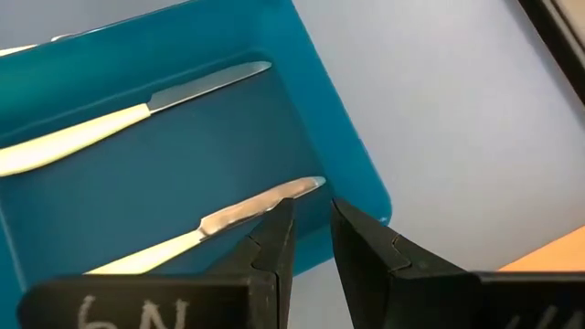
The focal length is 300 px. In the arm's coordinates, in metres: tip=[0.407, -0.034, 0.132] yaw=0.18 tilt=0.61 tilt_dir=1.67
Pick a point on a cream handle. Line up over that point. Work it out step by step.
Cream handle: at (27, 155)
Where the gripper would land: (293, 225)
Offset right in the picture ≈ -0.198 m
Offset up in the picture ≈ 0.048 m
Picture right, in the arm's axes = (cos(yaw), sin(yaw)) = (cos(0.18), sin(0.18)) = (0.984, 0.179)
Picture up, in the arm's axes = (-sin(yaw), cos(yaw)) = (-0.179, 0.984)
Move = offset right × picture right + offset up × picture up = -0.198 × (0.984, 0.179) + 0.048 × (-0.179, 0.984) = (-0.203, 0.012) m
Target = tip + move = (0.407, -0.034) + (-0.203, 0.012) = (0.204, -0.022) m
Length of the move = √((-0.203)² + 0.012²) = 0.203 m
Lined up before the move (within 0.02 m)? 0.203 ≥ 0.02, so no
